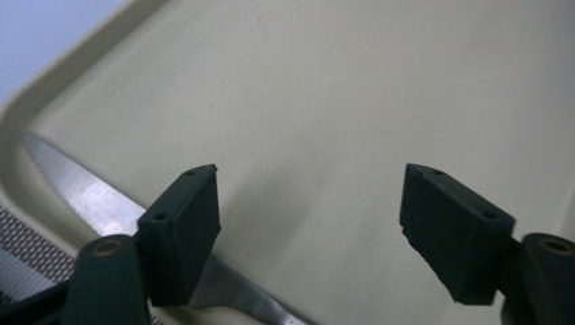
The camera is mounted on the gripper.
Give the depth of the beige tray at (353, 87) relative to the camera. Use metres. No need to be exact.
roughly 0.17m
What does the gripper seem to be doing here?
reaching over a tray with its jaws open
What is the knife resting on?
a beige tray
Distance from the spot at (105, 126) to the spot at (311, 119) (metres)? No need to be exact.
roughly 0.10m
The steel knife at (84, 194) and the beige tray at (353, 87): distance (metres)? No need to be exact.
roughly 0.14m
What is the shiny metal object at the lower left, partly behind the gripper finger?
It is a metal table knife.
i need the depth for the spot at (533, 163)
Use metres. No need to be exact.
roughly 0.19m
